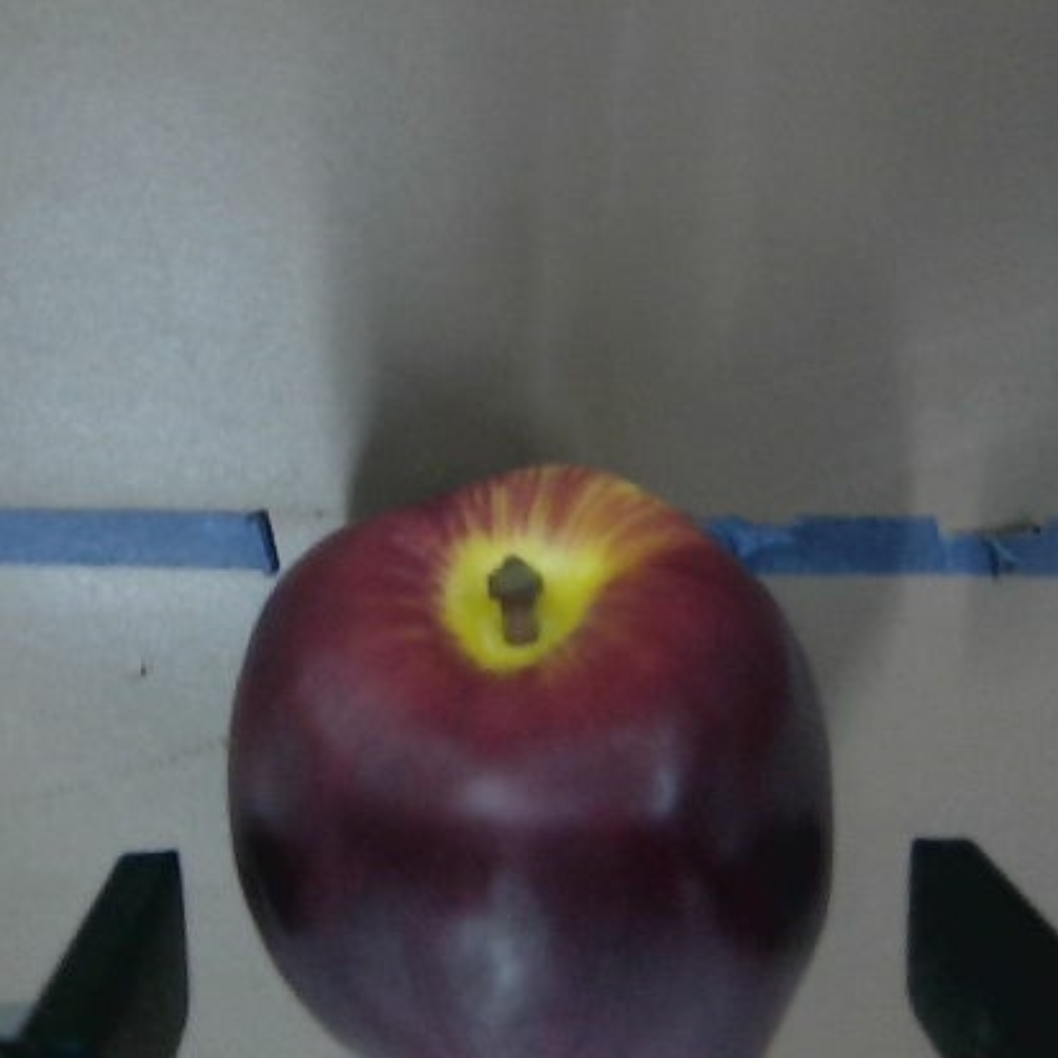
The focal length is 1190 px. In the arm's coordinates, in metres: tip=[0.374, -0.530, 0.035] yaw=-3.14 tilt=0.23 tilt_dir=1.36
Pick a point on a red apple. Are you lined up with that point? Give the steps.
Red apple: pixel (534, 828)
Spot straight below the gripper: (536, 735)
Offset right in the picture: about -0.002 m
Offset up in the picture: about 0.030 m (as if seen from straight overhead; perspective puts the point's pixel below the landing spot)
Picture right, in the arm's axes = (cos(yaw), sin(yaw)) = (cos(-3.14), sin(-3.14)) = (-1.000, -0.002)
Picture up, in the arm's axes = (-sin(yaw), cos(yaw)) = (0.002, -1.000)
Move = offset right * picture right + offset up * picture up = -0.002 * (-1.000, -0.002) + 0.030 * (0.002, -1.000) = (0.002, -0.030) m
New position = tip + move = (0.374, -0.530) + (0.002, -0.030) = (0.376, -0.560) m
Distance to move = sqrt(0.002^2 + (-0.030)^2) = 0.030 m
Lined up (within 0.02 m)? 0.030 >= 0.02, so no
